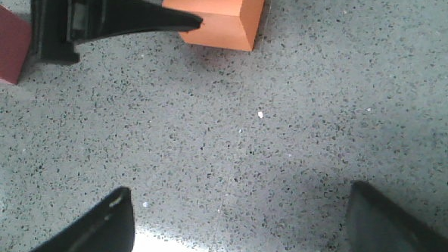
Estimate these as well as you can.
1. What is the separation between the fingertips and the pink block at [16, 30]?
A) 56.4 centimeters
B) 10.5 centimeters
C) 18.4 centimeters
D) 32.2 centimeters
D)
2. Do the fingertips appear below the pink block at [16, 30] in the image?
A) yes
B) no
A)
